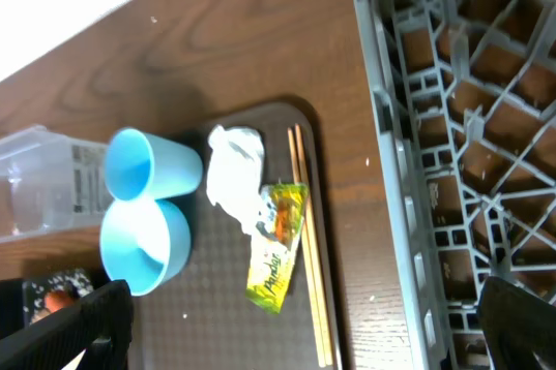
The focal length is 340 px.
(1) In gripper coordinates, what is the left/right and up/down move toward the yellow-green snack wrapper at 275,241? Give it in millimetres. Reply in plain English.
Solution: The alignment correction needed for the yellow-green snack wrapper at 275,241 in the tool frame is 34 millimetres left and 121 millimetres down.
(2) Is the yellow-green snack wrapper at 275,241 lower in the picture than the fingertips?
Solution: No.
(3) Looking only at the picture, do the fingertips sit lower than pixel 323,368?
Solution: No.
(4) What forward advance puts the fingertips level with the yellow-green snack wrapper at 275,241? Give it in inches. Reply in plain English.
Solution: The axial distance from the jaws to the yellow-green snack wrapper at 275,241 is 8.3 inches.
